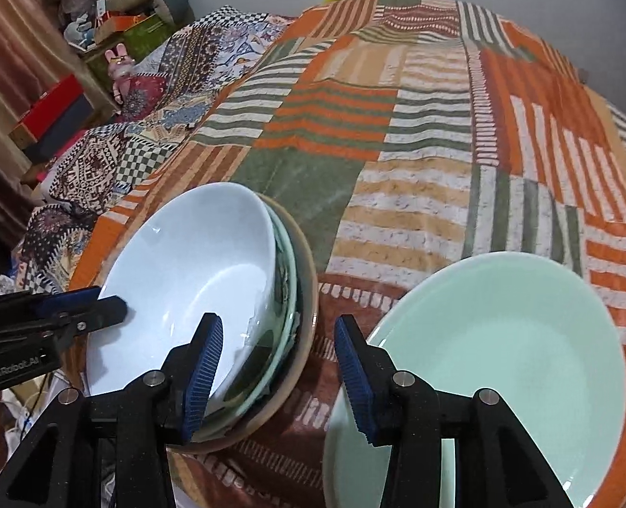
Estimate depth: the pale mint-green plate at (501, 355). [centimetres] About 13.2 centimetres
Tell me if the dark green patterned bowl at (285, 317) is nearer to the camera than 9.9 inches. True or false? True
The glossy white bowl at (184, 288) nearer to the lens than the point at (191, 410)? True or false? False
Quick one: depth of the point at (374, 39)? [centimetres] About 39.1 centimetres
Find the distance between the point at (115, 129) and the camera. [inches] About 22.6 inches
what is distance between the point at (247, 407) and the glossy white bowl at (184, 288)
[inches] About 4.1 inches
